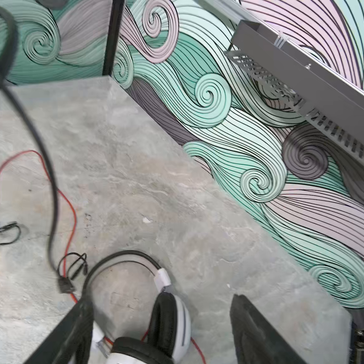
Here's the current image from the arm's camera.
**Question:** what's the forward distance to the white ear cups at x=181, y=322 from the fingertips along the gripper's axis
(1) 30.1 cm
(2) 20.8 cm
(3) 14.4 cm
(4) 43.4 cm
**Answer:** 3

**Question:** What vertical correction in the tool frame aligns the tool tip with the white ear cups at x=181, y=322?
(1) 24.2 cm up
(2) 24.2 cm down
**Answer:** 2

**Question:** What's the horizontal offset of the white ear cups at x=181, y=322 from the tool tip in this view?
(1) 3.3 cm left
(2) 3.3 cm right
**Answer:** 2

